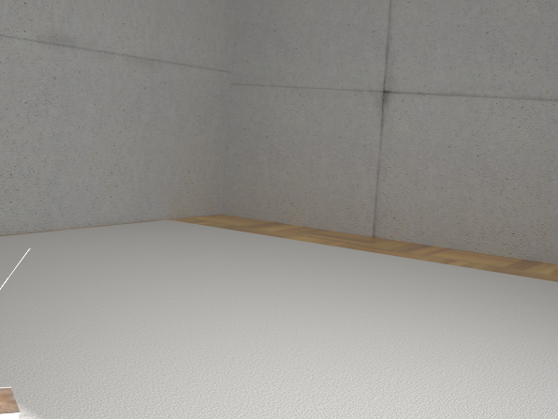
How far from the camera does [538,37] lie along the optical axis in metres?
5.52

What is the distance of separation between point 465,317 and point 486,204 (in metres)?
2.18

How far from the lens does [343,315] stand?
143 inches

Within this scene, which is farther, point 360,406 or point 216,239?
point 216,239

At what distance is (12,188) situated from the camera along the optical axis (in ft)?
16.6

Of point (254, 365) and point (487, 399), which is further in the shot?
point (254, 365)

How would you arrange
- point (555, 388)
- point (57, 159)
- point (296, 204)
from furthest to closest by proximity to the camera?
point (296, 204) → point (57, 159) → point (555, 388)

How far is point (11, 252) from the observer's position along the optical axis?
4.50 metres

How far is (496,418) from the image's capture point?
2469mm

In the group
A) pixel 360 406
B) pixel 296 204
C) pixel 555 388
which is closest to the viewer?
pixel 360 406

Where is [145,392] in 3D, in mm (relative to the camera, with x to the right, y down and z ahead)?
(-383, 520, 2472)

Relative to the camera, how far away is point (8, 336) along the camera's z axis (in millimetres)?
2936

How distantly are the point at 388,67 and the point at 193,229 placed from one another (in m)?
1.87

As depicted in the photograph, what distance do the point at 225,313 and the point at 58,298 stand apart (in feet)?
2.30

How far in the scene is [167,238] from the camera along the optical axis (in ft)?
17.8

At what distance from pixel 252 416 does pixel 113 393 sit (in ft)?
1.35

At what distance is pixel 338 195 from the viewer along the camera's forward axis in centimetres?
639

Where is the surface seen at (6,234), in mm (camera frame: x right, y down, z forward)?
(-1644, 147, 5070)

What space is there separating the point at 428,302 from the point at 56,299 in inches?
67.5

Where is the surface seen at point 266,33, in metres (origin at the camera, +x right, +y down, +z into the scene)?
(-0.10, -1.43, 6.65)

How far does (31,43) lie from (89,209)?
3.99 ft

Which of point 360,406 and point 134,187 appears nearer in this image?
point 360,406

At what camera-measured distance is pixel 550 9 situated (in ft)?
17.9
